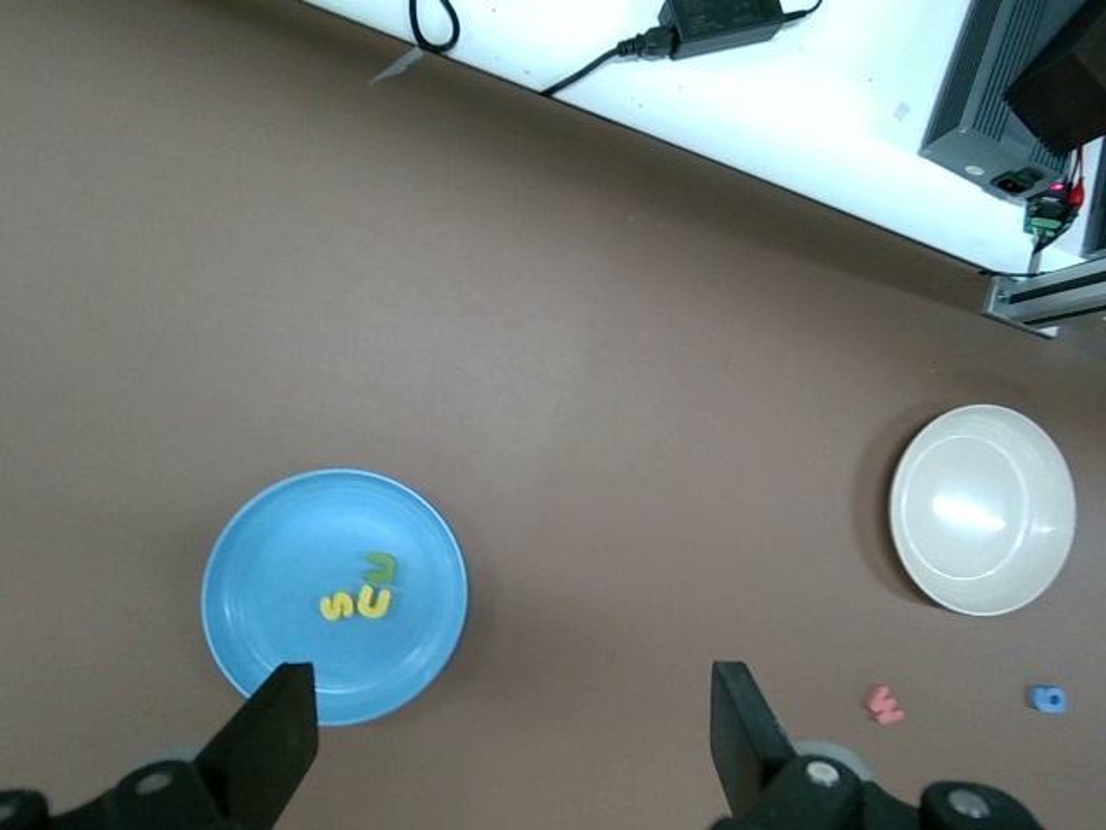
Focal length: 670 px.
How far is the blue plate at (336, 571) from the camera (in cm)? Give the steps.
True size: about 19.9 cm
Edges: (215, 548), (456, 639)
Apparent size = sqrt((456 - 215)^2 + (639 - 548)^2) = 258 px
Distance from the camera = focal length * true size / apparent size = 670 * 19.9 / 258 = 51.7 cm
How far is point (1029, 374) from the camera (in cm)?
67.1
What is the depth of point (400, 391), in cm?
56.1
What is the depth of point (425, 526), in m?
0.547
